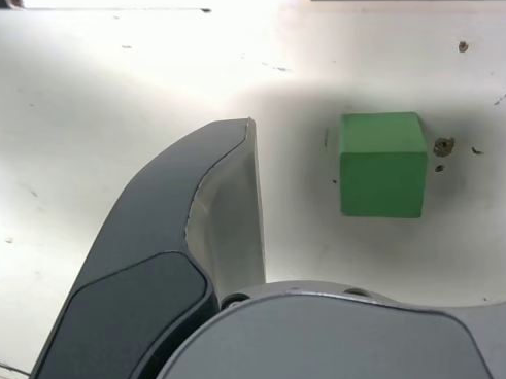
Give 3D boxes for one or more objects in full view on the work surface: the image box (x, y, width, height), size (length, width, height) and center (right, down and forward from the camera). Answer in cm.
green cube: [340, 112, 88, 105], [3.9, 3.8, 4.0], [6.6, -1.5, 20.9] cm

